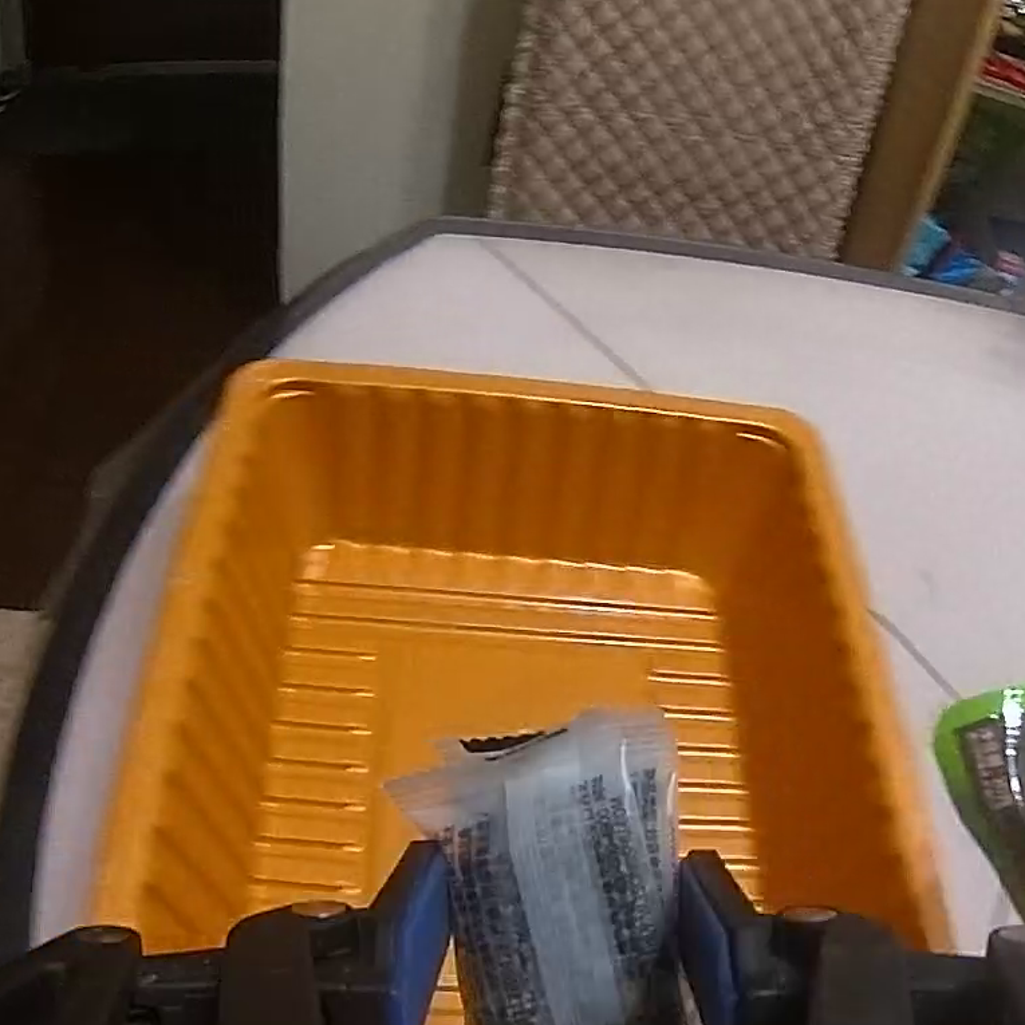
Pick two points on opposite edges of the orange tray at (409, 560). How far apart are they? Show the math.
True size ~ 21.4 cm
Edge pixels: (149, 656), (877, 654)
Apparent size = sqrt((877 - 149)**2 + (656 - 654)**2) = 728 px
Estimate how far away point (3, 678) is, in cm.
68.3
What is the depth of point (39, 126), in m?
2.196
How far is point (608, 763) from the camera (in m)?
0.151
